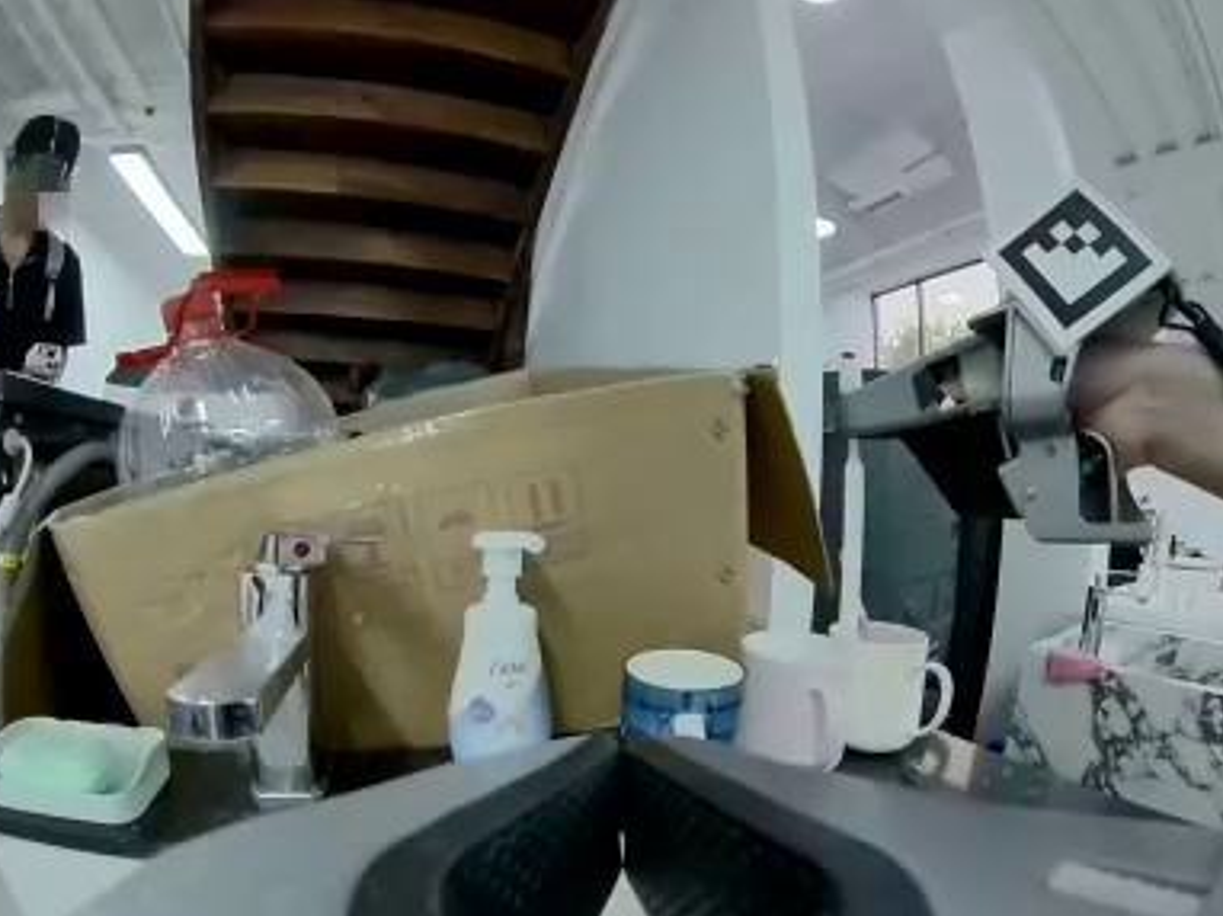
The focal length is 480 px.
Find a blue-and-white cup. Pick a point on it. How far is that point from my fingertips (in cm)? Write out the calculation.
Where the fingertips would meet: at (648, 725), depth ≈ 11.0 cm
Blue-and-white cup: at (683, 690), depth ≈ 25.5 cm
Forward = object depth - fingertip depth = 25.5 - 11.0 = 14.5 cm
Right of the fingertips ≈ 2.9 cm
Down from the fingertips ≈ 5.0 cm
Distance = √(forward² + right² + down²) = √(14.5² + 2.9² + 5.0²) = 15.6 cm
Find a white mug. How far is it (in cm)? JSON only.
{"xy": [888, 690], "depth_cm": 33.2}
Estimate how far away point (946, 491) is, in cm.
26.3
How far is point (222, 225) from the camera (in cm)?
137.4
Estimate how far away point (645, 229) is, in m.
1.185
